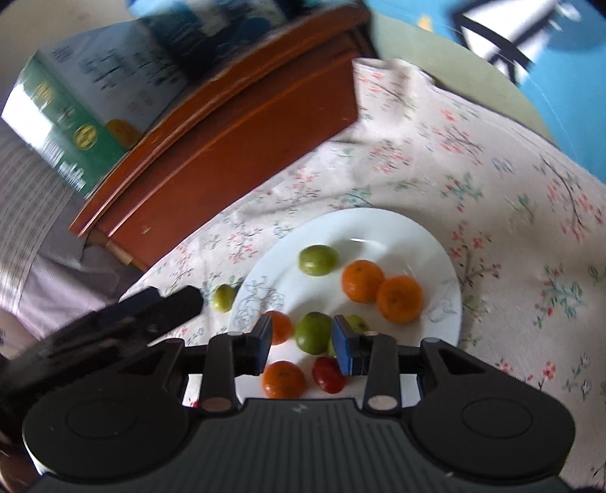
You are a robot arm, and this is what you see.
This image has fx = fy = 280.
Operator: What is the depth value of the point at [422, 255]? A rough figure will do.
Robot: 0.20 m
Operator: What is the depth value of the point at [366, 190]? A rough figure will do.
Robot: 0.27 m
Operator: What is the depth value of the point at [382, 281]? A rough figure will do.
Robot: 0.20 m
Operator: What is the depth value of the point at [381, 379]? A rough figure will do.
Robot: 0.07 m
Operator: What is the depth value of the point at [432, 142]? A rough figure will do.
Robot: 0.25 m
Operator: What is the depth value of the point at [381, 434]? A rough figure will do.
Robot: 0.05 m
